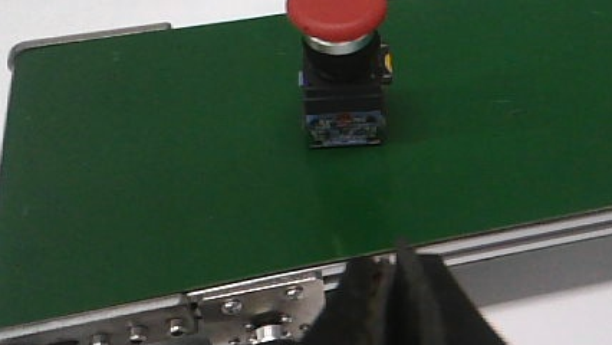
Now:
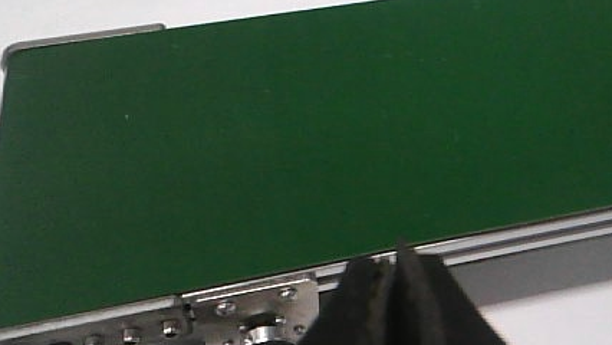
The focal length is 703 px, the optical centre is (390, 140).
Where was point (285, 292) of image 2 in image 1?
[291, 291]
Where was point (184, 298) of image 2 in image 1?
[190, 296]
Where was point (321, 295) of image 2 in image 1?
[326, 294]
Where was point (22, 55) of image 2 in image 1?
[28, 54]
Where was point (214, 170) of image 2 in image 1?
[220, 169]
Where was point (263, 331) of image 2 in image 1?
[269, 330]
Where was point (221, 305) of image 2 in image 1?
[228, 303]
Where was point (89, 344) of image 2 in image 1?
[96, 342]
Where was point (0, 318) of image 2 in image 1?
[7, 316]
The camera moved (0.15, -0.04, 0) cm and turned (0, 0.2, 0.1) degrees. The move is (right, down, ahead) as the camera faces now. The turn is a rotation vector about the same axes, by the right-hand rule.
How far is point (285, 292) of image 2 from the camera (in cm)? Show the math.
In image 1: (291, 291)
Lens distortion: small
Corrected for the turn = (291, 291) rotated by (0, -0.2, -0.1) degrees = (289, 291)
Shift in x = 289 - 285 = 4 px, too small to triangulate
Depth by eye ≈ 28.1 cm
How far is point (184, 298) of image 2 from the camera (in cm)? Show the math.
In image 1: (190, 296)
Lens distortion: small
Corrected for the turn = (190, 296) rotated by (0, -0.2, -0.1) degrees = (188, 297)
Shift in x = 188 - 184 = 4 px, too small to triangulate
Depth by eye ≈ 27.1 cm
